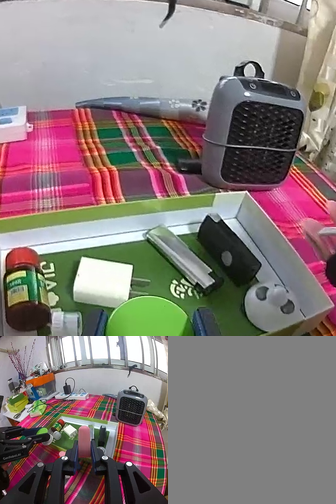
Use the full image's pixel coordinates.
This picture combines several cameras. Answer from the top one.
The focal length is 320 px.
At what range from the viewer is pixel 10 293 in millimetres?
174

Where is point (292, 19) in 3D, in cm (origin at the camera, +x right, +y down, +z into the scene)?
(34.5, -43.1, 77.6)

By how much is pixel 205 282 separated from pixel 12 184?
22.4 cm

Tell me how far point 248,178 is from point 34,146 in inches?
10.82

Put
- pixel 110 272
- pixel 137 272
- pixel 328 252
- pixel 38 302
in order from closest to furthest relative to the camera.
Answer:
1. pixel 328 252
2. pixel 38 302
3. pixel 110 272
4. pixel 137 272

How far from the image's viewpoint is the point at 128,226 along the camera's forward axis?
27.7cm

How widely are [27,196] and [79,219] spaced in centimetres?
9.0

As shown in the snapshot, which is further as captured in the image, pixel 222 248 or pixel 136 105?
pixel 136 105

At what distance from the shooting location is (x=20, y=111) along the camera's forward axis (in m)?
0.43

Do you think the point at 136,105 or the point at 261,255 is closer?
the point at 261,255

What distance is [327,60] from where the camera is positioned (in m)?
0.61

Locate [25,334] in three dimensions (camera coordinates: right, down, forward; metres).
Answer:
(-0.097, 0.109, 0.177)

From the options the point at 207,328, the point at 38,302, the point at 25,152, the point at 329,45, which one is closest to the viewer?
the point at 207,328

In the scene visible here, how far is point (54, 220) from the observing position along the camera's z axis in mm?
244

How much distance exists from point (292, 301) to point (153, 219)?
0.14 metres

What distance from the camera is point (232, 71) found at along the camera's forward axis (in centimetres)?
75.9

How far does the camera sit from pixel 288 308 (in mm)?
211

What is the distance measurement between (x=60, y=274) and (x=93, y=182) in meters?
0.12

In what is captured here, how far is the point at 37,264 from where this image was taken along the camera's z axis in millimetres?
203

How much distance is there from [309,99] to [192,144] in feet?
1.24

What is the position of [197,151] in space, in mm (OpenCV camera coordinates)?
(41, -24, 443)

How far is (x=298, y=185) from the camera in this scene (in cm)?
42.7

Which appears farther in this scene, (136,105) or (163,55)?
(163,55)
